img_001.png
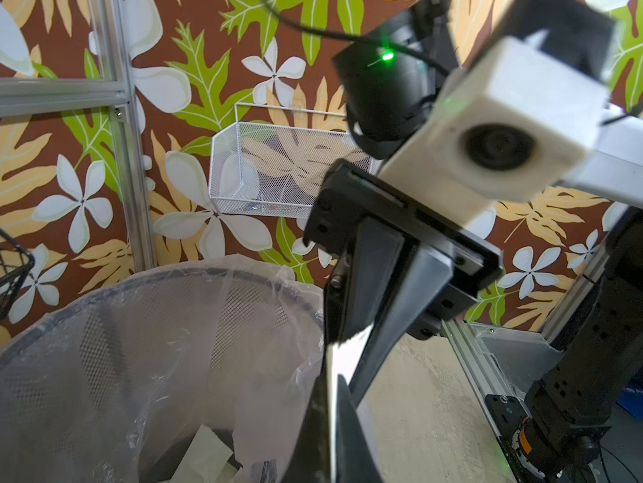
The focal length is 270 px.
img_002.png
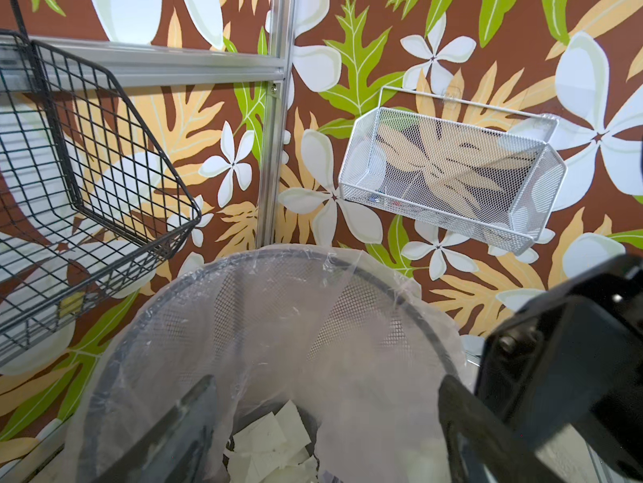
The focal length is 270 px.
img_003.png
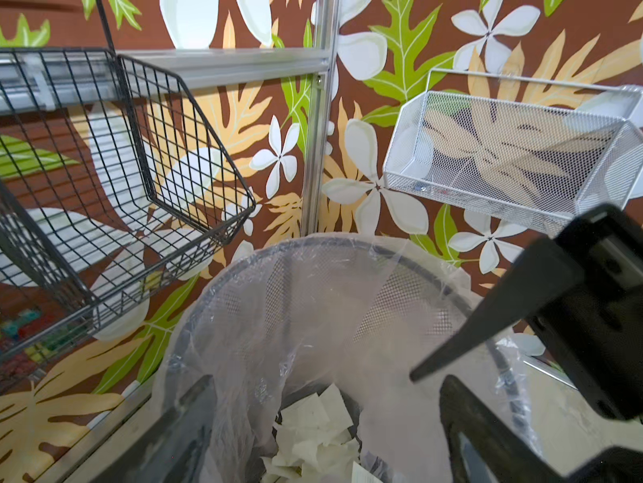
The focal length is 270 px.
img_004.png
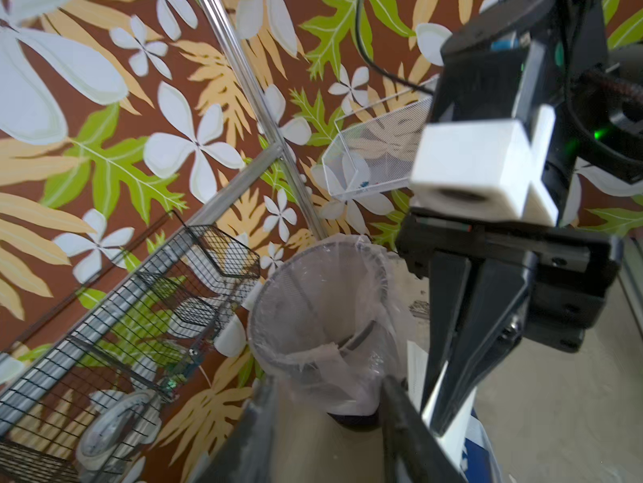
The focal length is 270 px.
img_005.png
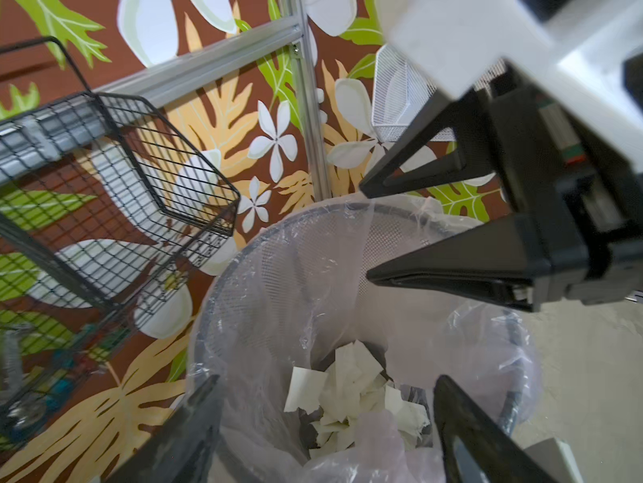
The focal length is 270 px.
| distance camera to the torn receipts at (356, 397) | 36.9 centimetres |
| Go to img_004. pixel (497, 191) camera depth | 7.7 centimetres |
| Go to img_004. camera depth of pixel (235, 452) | 6.5 centimetres |
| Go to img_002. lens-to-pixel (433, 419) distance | 17.7 centimetres |
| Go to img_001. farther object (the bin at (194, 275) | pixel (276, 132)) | pixel (276, 132) |
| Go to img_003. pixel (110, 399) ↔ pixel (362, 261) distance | 40.8 centimetres |
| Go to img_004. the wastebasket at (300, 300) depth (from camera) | 55.5 centimetres |
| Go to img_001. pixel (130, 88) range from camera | 47.2 centimetres |
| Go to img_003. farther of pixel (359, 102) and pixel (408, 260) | pixel (359, 102) |
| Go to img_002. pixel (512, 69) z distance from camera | 36.4 centimetres |
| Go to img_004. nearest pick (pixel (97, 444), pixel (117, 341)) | pixel (97, 444) |
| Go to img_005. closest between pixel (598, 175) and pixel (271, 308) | pixel (598, 175) |
